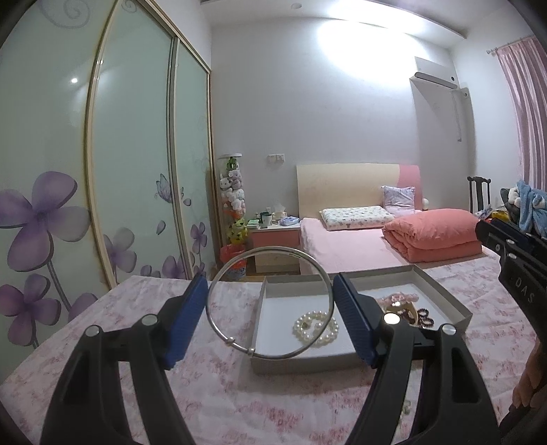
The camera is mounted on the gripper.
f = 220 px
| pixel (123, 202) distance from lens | 89.2 centimeters |
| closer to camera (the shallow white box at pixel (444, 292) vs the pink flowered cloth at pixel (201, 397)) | the pink flowered cloth |
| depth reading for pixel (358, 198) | 214.2 centimeters |
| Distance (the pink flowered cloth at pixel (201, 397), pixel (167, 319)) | 19.3 centimeters |
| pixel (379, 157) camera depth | 211.3 centimeters |
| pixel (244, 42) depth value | 190.7 centimeters |
